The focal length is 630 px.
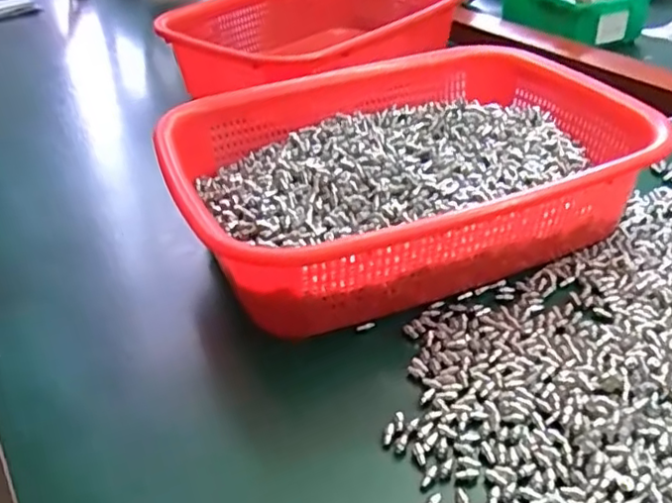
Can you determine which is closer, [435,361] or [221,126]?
[435,361]

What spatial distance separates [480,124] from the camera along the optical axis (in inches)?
17.93

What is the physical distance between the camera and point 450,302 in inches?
14.10

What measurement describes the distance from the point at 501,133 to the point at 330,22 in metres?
0.397

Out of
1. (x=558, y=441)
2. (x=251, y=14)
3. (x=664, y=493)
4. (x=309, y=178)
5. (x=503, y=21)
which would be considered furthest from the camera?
(x=503, y=21)

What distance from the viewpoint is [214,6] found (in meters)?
0.647

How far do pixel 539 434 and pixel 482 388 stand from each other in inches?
1.36

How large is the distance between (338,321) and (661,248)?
0.693 feet

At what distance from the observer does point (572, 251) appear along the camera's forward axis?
0.386 m

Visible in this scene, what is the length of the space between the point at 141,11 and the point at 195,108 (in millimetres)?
674

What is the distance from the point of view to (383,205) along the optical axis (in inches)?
15.13

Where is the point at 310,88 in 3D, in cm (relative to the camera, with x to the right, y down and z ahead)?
(-1.8, -11.9, 46.3)

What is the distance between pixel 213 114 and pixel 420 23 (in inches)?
9.85

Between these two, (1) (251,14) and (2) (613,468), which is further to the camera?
(1) (251,14)

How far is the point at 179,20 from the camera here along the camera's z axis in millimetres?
616

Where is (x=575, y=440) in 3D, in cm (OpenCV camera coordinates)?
(10.5, 8.3, 27.8)

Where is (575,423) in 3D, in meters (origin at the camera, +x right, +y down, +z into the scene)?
(0.108, 0.077, 0.284)

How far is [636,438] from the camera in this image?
275 mm

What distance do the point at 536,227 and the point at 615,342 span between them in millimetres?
73

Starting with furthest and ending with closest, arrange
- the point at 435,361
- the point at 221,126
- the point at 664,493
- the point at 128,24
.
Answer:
1. the point at 128,24
2. the point at 221,126
3. the point at 435,361
4. the point at 664,493

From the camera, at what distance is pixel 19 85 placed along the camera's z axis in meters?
0.878

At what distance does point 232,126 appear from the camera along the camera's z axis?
17.49 inches
